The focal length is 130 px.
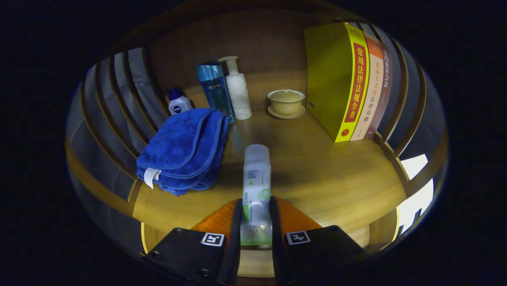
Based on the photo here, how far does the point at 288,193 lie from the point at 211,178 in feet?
0.440

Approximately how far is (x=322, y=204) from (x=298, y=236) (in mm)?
150

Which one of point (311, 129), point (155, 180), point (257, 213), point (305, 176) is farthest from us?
point (311, 129)

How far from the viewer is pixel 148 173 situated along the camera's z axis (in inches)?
6.43

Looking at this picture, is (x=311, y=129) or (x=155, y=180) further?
(x=311, y=129)

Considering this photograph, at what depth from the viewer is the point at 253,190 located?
140 millimetres

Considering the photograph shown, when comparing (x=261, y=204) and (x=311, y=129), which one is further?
(x=311, y=129)

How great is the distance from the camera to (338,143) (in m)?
0.269

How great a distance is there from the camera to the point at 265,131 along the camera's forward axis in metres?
0.328

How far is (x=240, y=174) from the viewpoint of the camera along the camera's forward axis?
24.2 cm

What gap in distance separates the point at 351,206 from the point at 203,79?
0.408 meters

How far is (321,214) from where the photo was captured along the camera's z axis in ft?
0.520

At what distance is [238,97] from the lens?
31.2 centimetres

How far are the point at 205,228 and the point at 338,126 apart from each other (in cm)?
30.2

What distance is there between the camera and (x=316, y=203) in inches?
6.93

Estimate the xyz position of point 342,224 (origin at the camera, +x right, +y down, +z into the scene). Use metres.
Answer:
(0.144, 0.149, 0.134)

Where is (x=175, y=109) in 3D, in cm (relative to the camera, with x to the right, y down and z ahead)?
(-21.5, -10.6, 30.5)
